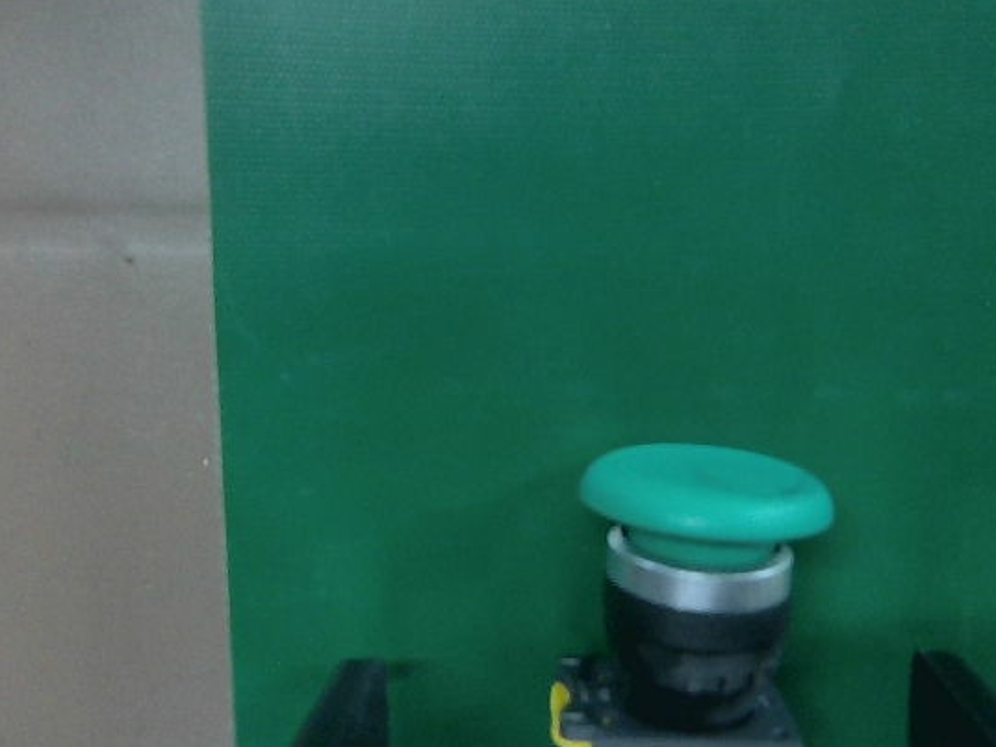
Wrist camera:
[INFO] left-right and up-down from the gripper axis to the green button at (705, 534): 1 centimeter right; 3 centimeters up.
